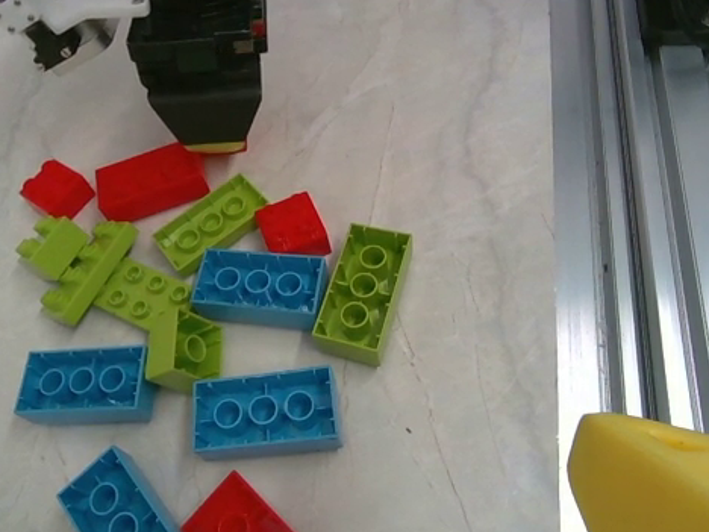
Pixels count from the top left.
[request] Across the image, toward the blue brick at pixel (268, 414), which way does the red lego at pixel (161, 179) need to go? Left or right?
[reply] Right
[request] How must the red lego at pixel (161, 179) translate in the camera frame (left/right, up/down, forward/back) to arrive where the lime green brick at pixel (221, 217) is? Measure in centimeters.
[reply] Right: 3.6 cm; down: 2.2 cm; back: 1.3 cm
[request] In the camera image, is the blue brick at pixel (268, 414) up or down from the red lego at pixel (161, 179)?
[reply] Down
